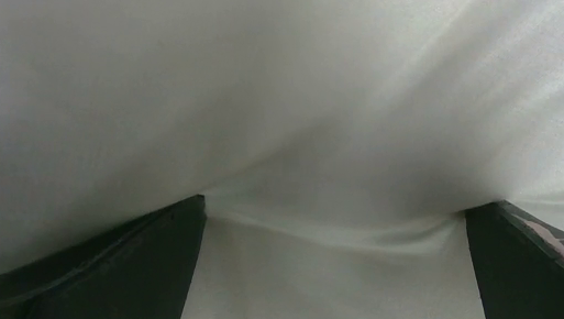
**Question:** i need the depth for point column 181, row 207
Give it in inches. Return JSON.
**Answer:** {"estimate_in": 5.1}

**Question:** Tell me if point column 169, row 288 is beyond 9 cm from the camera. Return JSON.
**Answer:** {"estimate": true}

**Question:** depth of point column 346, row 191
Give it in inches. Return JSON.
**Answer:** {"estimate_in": 4.9}

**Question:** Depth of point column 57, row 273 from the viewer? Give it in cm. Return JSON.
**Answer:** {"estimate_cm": 8.9}

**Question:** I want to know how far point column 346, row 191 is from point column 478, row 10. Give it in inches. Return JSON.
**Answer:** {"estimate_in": 2.2}

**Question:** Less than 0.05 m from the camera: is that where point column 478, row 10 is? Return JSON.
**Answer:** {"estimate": false}

